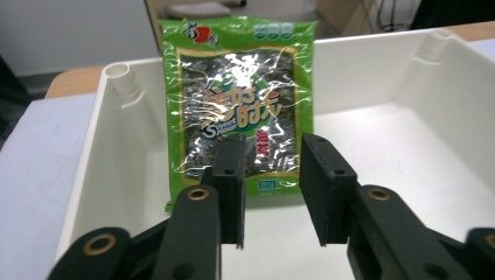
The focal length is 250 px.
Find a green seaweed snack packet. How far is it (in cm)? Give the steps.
Position in the image: (237, 58)
Opposite edges: (167, 114), (312, 109)
Size in pixels = √((312 - 167)² + (114 - 109)²) = 145 px
Actual size ≈ 10.3 cm
Depth = focal length × actual size / size in pixels = 250 × 10.3 / 145 = 17.8 cm
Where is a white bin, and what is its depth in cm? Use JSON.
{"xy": [404, 84], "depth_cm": 25.9}
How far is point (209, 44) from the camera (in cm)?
17.5
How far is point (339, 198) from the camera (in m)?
0.076
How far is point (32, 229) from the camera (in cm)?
18.5
